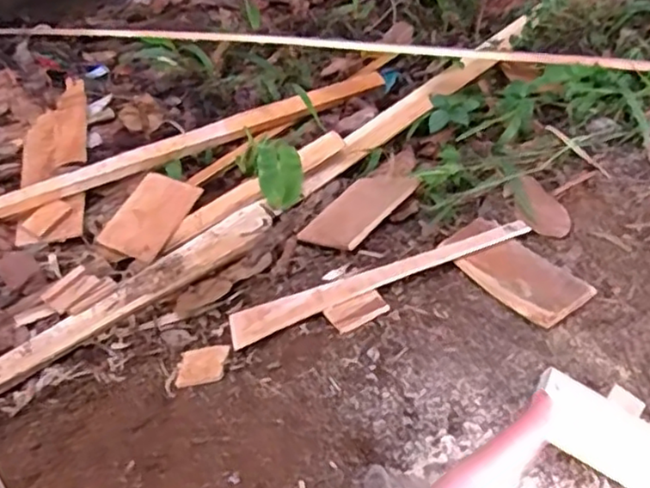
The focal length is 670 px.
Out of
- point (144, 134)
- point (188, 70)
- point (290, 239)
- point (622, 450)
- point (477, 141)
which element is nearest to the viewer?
point (622, 450)

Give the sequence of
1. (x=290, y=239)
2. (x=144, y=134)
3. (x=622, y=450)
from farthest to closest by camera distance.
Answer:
(x=144, y=134), (x=290, y=239), (x=622, y=450)

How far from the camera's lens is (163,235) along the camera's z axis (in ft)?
3.46

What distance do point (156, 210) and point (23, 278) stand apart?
0.731 feet

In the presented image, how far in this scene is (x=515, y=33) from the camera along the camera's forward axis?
117.1 cm

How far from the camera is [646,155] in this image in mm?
922

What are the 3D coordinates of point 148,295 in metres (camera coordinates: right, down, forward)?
(-0.240, 0.071, 0.914)

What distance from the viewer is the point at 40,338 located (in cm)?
93.1

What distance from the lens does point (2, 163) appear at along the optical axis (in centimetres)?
114.2

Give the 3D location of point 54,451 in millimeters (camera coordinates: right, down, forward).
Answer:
(-299, 230, 744)

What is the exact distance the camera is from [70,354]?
0.89 meters

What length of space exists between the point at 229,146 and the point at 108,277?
1.099 ft

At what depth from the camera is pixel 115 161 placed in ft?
3.68

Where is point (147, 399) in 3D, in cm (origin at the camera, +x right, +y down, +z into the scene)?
(-21.1, 18.6, 80.0)

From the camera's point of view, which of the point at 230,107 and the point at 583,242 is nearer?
the point at 583,242

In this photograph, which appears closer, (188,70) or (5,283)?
(5,283)

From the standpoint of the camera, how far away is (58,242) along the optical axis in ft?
3.51

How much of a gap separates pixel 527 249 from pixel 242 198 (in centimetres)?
44.8

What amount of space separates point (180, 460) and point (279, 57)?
2.923 ft

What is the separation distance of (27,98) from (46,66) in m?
0.10

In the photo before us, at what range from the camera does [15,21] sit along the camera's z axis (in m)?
1.55

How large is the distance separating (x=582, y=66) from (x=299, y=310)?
55.8cm

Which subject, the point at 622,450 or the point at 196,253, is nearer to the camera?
the point at 622,450
